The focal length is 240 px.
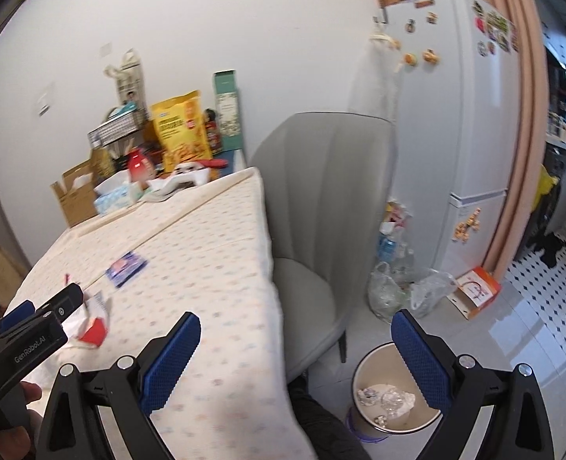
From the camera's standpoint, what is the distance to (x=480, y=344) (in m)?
0.751

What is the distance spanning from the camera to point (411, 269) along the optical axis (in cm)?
106.7

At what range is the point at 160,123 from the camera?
761 mm

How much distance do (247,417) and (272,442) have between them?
32 mm

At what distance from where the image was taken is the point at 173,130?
30.49 inches

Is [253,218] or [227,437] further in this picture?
[253,218]

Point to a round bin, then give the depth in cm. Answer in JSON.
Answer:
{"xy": [389, 397], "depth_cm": 54.9}

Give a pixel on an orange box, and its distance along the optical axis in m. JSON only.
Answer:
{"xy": [475, 292], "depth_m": 0.890}

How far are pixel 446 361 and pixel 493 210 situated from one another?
122.0 centimetres

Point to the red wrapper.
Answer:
(94, 331)

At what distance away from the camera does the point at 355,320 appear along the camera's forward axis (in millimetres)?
1035

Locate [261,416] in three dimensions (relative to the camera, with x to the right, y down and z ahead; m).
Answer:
(-0.021, 0.159, 0.161)

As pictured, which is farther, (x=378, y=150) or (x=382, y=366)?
(x=382, y=366)

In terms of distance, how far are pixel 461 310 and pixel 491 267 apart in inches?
13.42

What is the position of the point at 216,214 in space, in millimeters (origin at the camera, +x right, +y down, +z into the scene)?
(-137, -32, 484)

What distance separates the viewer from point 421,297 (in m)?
0.833

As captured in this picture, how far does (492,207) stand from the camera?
2.670ft

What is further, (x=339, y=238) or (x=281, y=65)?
(x=281, y=65)

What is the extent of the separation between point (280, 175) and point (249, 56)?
0.630 m

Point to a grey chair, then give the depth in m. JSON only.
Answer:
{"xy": [326, 217], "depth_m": 0.640}

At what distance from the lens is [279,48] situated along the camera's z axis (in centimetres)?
85.4
